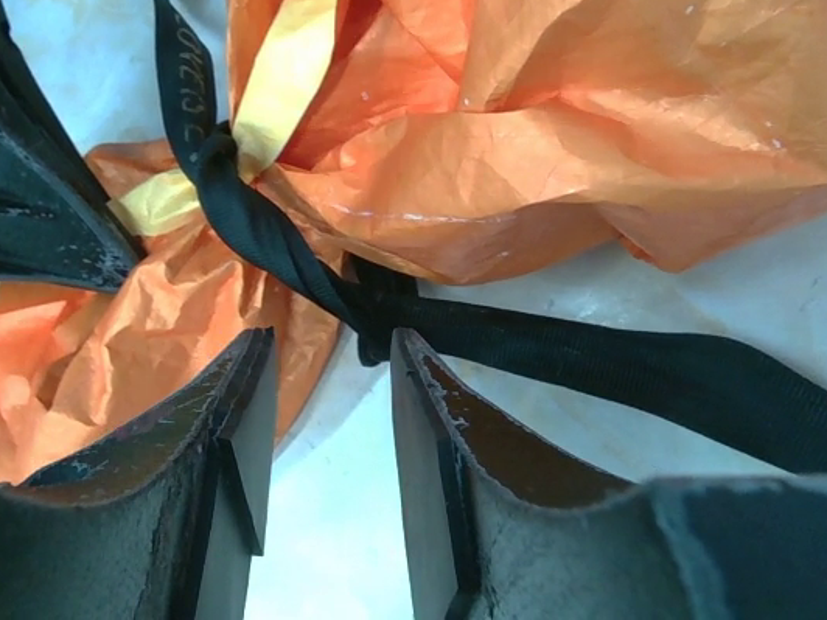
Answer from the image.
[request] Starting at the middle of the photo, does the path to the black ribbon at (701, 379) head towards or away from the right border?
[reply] towards
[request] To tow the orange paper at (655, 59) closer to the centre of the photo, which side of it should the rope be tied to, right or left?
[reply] left
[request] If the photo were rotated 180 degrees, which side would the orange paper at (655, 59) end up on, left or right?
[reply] left
